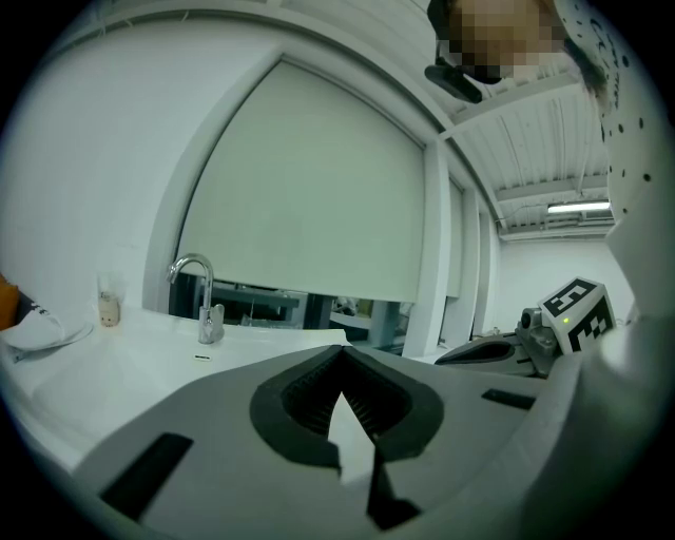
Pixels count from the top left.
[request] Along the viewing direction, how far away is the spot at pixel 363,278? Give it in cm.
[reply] approx. 91.9 cm
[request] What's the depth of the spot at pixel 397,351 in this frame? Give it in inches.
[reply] approx. 53.3 in
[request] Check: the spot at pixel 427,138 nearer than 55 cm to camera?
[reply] no
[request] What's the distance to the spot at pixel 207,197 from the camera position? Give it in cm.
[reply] approx. 52.2 cm
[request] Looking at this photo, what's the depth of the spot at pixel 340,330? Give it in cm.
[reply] approx. 63.9 cm
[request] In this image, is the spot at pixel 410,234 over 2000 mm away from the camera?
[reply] no
